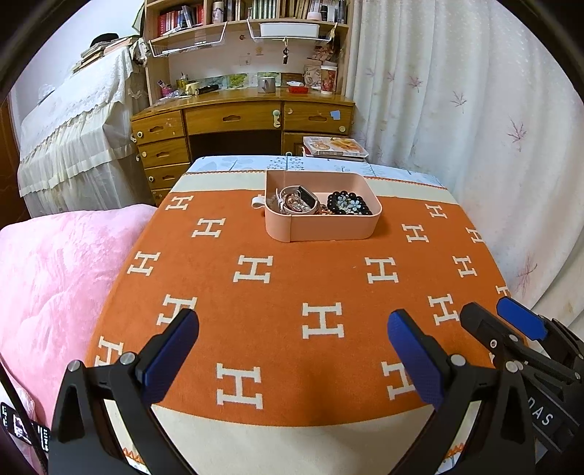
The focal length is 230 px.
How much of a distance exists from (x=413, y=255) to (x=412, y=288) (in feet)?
0.22

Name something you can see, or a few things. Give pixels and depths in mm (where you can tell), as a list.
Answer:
- pink quilt (47,292)
- orange blanket (292,285): 276 mm
- pink tray (321,228): 313 mm

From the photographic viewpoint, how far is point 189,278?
27.6 centimetres

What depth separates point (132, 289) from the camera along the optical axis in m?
0.25

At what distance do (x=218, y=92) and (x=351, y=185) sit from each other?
1.20 m

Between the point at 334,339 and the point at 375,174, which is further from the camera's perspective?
the point at 375,174

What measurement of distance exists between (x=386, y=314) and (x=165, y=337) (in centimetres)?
24.4

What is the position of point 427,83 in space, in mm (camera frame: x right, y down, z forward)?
(405, -486, 436)

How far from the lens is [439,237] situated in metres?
0.35

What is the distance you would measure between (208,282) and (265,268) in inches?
3.08

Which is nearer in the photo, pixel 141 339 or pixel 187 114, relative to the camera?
pixel 141 339

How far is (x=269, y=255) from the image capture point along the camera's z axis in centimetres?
30.7

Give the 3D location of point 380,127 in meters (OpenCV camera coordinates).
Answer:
(0.379, -0.504, 0.792)

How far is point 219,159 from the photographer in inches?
20.45

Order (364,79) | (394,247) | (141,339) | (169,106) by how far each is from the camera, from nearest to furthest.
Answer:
(141,339) < (394,247) < (364,79) < (169,106)

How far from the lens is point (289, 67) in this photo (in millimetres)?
1129

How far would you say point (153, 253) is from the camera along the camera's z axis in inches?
11.88

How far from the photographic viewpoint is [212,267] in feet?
0.95
